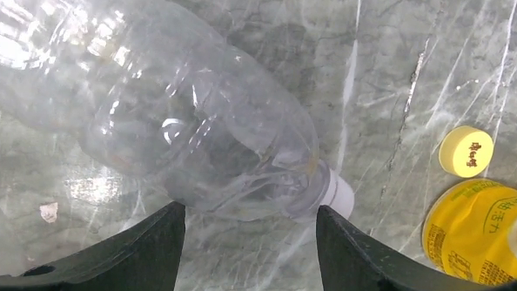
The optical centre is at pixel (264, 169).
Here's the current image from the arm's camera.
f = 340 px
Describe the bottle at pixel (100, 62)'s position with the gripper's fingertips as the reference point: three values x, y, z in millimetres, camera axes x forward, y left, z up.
(-8, 62, 62)
